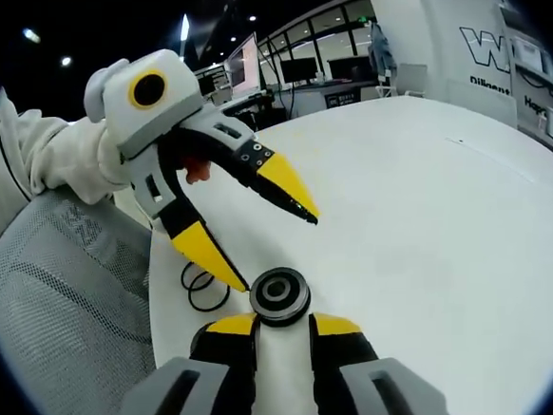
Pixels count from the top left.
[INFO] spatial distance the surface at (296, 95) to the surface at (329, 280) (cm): 240.7
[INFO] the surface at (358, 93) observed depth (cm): 189.0
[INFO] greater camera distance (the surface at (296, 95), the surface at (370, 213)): surface at (296, 95)
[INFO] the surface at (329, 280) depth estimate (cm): 14.5
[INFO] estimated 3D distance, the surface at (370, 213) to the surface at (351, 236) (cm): 3.9
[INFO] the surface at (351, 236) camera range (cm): 17.4
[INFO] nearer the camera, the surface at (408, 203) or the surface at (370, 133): surface at (408, 203)
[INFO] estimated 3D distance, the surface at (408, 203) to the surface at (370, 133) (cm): 25.4
